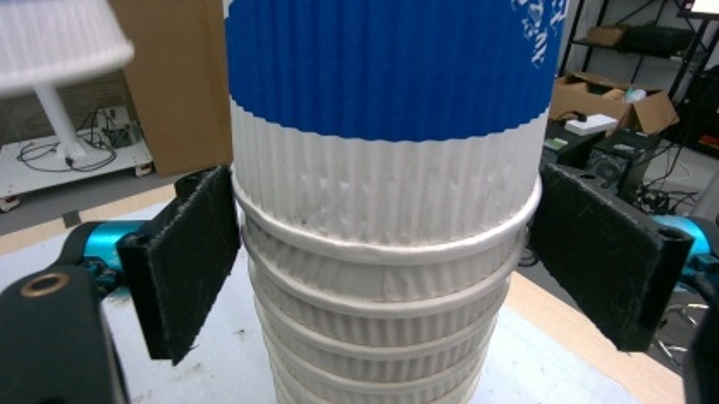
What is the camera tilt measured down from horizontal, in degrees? 32
